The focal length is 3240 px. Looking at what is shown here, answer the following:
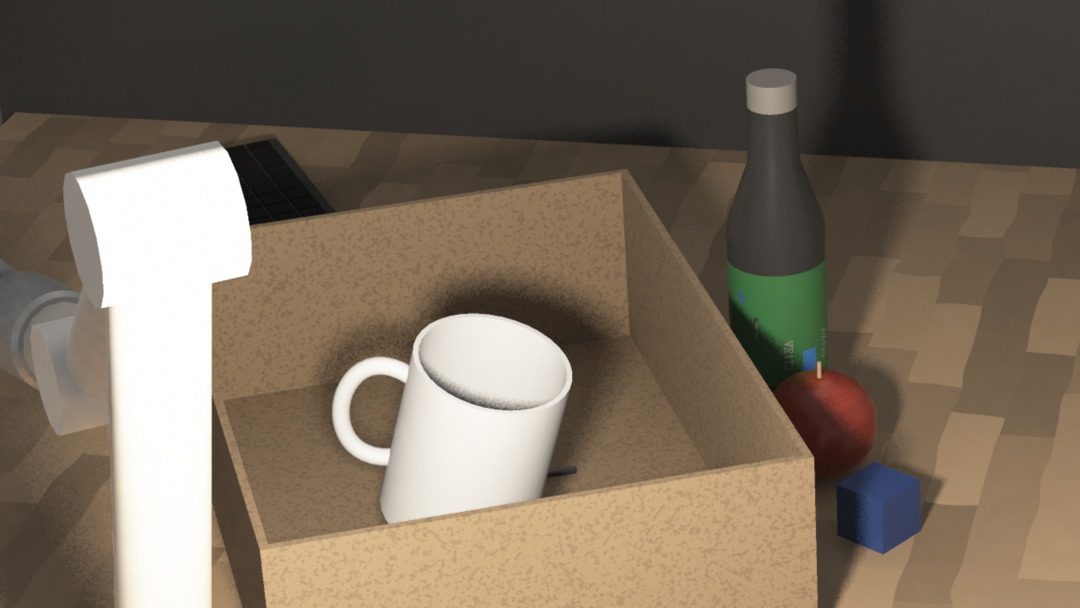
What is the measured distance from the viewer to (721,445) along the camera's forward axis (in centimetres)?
192.0

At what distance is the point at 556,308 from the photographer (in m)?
2.111

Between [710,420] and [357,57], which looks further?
[357,57]

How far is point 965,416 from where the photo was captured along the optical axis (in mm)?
2012

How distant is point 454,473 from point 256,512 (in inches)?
4.36

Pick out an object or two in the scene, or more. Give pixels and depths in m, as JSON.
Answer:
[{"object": "bottle", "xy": [776, 241], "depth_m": 1.933}]

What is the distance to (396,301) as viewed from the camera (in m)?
2.082

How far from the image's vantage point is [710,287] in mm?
2195

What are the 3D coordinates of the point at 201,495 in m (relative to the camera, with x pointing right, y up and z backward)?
(-0.153, -0.086, -1.463)

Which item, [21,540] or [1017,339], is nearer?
[21,540]

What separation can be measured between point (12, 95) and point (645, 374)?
695mm

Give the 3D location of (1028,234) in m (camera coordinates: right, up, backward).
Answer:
(0.338, 0.048, -2.240)

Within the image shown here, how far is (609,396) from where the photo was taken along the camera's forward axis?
2057 millimetres

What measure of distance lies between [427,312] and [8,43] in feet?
1.917

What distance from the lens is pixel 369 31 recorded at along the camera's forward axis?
2431 millimetres

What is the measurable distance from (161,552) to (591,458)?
0.551 metres

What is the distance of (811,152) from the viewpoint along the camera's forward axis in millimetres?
2381

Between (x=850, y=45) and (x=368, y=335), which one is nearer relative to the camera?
(x=368, y=335)
